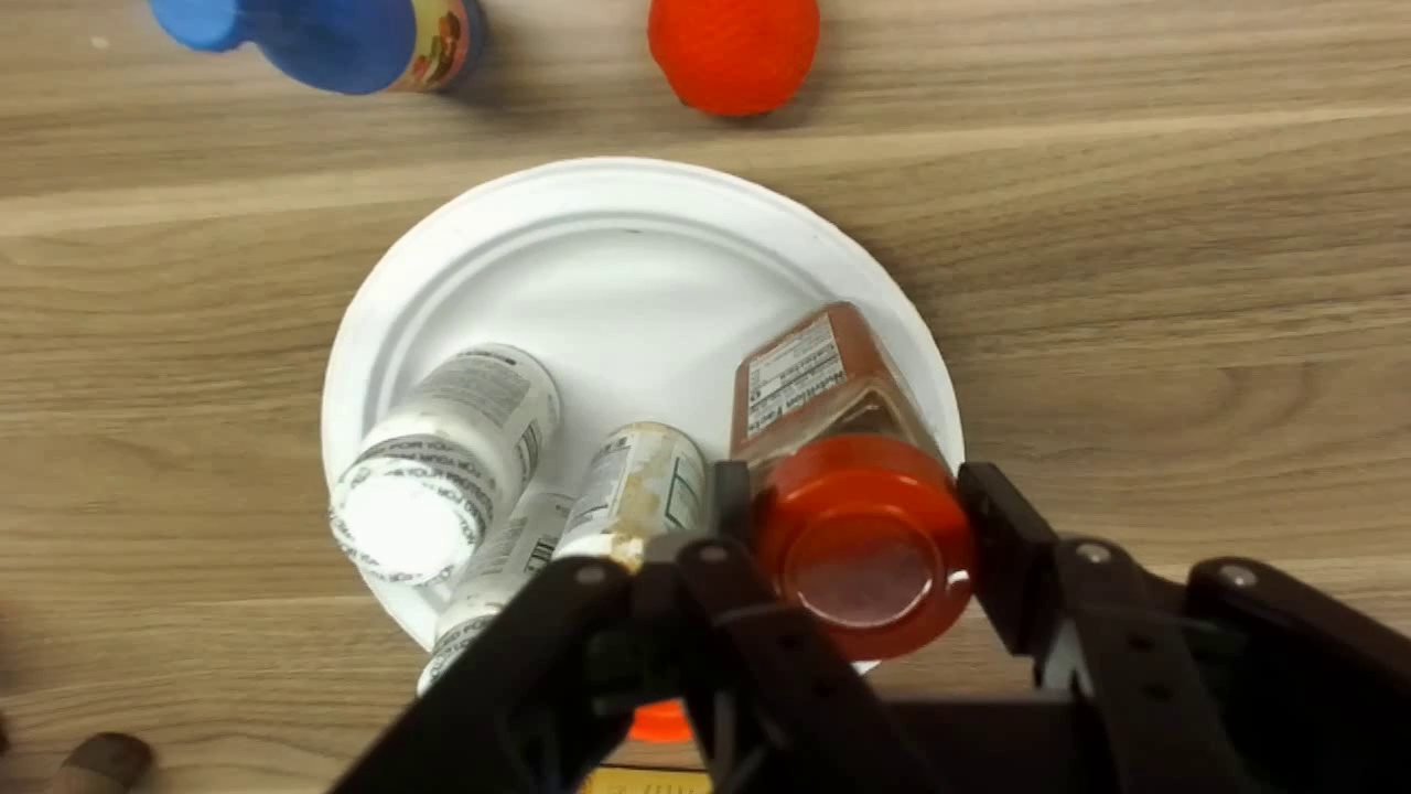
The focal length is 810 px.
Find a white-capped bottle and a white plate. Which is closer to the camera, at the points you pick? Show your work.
White-capped bottle: at (438, 475), depth: about 20.6 cm
White plate: at (629, 266), depth: about 26.1 cm
Depths: 20.6 < 26.1
Closer to the camera: white-capped bottle
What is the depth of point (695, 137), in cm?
24.9
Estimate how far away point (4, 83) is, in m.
0.257
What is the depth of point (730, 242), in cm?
24.5
